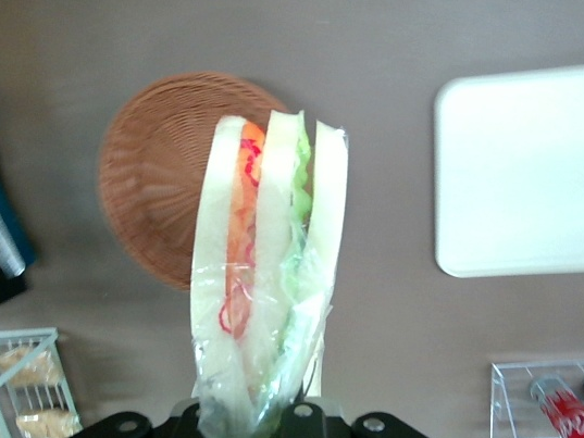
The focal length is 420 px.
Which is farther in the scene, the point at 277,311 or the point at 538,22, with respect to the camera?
the point at 538,22

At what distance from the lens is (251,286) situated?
0.132m

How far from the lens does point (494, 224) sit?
57.5cm

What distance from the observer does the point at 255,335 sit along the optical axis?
0.413 ft

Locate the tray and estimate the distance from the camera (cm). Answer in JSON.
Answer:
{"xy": [539, 169], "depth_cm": 55.1}

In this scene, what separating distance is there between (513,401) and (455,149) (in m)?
0.412

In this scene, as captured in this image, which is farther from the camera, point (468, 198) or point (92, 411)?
point (92, 411)

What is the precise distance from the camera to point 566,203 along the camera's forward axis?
55.8 centimetres

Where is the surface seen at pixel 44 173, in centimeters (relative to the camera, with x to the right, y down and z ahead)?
(-36.4, -6.7, 62.6)

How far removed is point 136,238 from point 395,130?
38.7 cm

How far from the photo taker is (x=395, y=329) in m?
0.634

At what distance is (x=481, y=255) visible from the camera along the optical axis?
58.8cm

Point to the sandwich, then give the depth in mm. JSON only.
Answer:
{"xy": [269, 289], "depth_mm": 132}

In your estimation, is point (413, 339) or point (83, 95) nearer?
point (83, 95)

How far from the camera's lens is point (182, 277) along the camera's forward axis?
598 mm

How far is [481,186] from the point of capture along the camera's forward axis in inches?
22.18

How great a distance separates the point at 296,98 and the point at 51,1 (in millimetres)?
341

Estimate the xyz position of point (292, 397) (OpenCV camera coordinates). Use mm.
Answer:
(0, 52, 120)

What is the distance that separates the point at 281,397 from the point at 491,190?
1.732 ft
